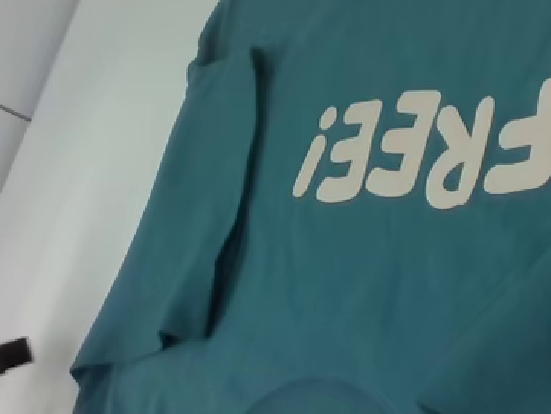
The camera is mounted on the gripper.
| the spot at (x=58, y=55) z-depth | 99.2 centimeters. |
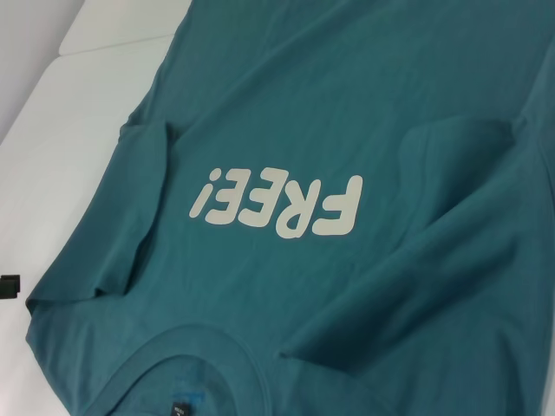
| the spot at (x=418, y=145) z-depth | 36.9 centimeters. |
